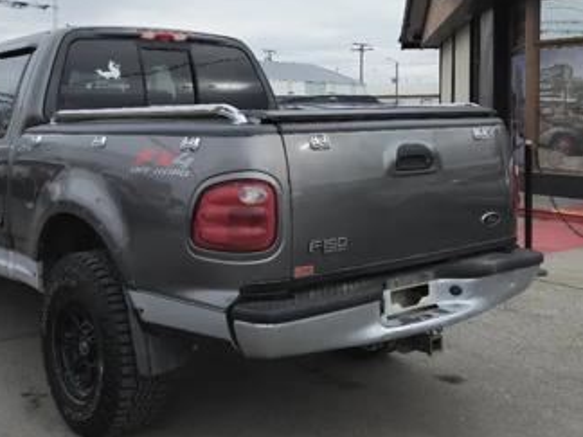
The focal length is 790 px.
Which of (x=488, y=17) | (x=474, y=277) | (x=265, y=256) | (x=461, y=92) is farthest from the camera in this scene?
(x=461, y=92)

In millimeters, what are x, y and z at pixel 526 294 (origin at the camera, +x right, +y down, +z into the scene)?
(1821, 573, 6396)

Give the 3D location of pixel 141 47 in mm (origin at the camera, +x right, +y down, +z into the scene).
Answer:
(-903, -1026, 4621)

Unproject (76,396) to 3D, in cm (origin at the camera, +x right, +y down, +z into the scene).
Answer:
(-99, 81, 366)

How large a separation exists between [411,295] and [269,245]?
78 cm

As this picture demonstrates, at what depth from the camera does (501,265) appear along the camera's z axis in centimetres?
365

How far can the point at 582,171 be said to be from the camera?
36.5ft

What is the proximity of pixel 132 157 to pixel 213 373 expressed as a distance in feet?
5.73

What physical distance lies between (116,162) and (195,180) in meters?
0.54

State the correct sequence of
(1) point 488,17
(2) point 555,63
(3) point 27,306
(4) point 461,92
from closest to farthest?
1. (3) point 27,306
2. (2) point 555,63
3. (1) point 488,17
4. (4) point 461,92

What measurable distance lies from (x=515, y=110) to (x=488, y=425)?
9795 millimetres

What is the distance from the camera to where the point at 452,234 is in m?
3.58

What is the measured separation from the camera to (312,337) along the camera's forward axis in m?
2.97

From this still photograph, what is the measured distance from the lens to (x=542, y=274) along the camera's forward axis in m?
6.98

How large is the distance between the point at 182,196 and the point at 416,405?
72.9 inches

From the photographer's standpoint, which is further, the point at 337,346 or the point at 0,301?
the point at 0,301

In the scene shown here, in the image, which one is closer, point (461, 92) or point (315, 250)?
point (315, 250)

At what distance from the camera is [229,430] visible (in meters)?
3.82

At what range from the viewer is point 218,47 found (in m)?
5.03

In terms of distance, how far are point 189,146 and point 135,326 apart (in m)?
0.82

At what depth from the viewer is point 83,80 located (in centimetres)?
434

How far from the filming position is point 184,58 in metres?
4.81

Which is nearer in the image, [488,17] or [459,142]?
[459,142]
